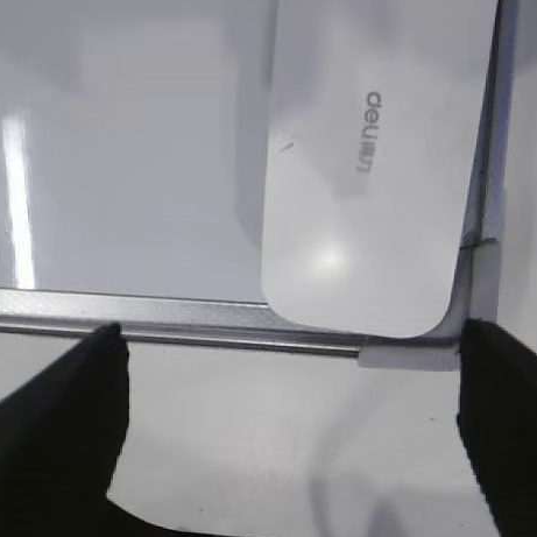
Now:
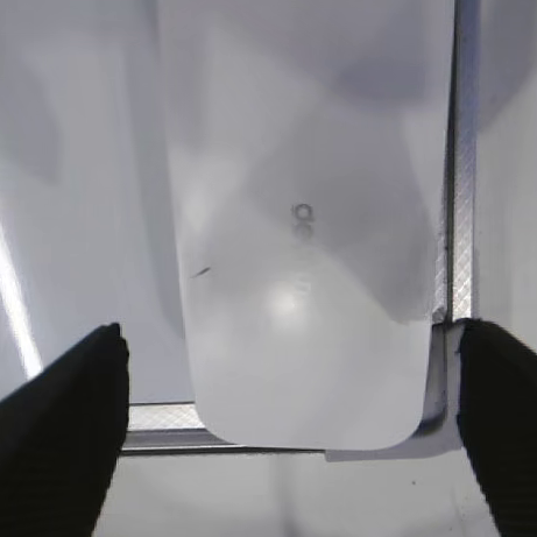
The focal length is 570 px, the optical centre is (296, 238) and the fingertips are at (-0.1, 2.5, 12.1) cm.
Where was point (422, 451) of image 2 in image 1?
[443, 363]
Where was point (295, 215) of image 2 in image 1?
[367, 101]
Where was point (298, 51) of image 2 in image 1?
out of view
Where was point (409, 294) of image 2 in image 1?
[448, 198]
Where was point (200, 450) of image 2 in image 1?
[254, 346]
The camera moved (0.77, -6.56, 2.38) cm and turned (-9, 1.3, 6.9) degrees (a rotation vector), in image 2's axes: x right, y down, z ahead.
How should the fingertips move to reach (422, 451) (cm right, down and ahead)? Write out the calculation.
Match in image 1: (443, 363)
Lens distortion: small
Corrected for the turn = (443, 363) rotated by (9, -1.3, -6.9) degrees = (435, 254)
Shift in y = 254 − 451 = -197 px
Pixels from centre = 254 − 238 = 16 px
Depth = (focal length × move down − pixels from centre × move ahead) ÷ shift = (570 × (-6.56) − 16 × 2.38) ÷ (-197) = (-3739.2 − 38.08) ÷ (-197) = -3777.28 ÷ (-197) = 19.2 cm
Right of the camera = (x − centre x) × depth ÷ focal length = (422 − 296) × 19.2 ÷ 570 = 4.2 cm
Down from the camera = (y − centre y) × depth ÷ focal length = (451 − 238) × 19.2 ÷ 570 = 7.2 cm
Offset = (right, down, depth) − fingertips = (4.2, 7.2, 19.2) − (-0.1, 2.5, 12.1) = (4.3, 4.7, 7.1) cm
Would the fingertips close on that exact spot? no
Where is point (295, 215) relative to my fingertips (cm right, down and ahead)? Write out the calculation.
Match in image 1: (367, 101)
Lens distortion: small
Corrected for the turn = (367, 101) rotated by (9, -1.3, -6.9) degrees = (334, -5)
Shift in y = -5 − 215 = -220 px
Pixels from centre = -5 − 238 = -243 px
Depth = (focal length × move down − pixels from centre × move ahead) ÷ shift = (570 × (-6.56) − (-243) × 2.38) ÷ (-220) = (-3739.2 − (-578.34)) ÷ (-220) = -3160.86 ÷ (-220) = 14.4 cm
Right of the camera = (x − centre x) × depth ÷ focal length = (295 − 296) × 14.4 ÷ 570 = 0.0 cm
Down from the camera = (y − centre y) × depth ÷ focal length = (215 − 238) × 14.4 ÷ 570 = -0.6 cm
Offset = (right, down, depth) − fingertips = (0.0, -0.6, 14.4) − (-0.1, 2.5, 12.1) = (0.1, -3.1, 2.3) cm
Would the fingertips close on that exact spot? no
